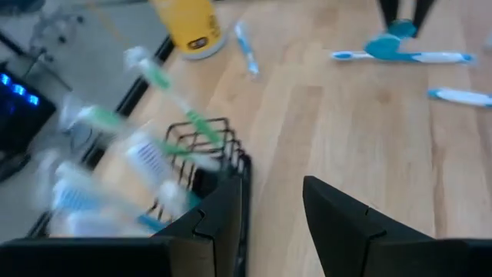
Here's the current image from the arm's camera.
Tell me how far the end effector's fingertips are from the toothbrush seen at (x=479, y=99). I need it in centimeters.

34.3 centimetres

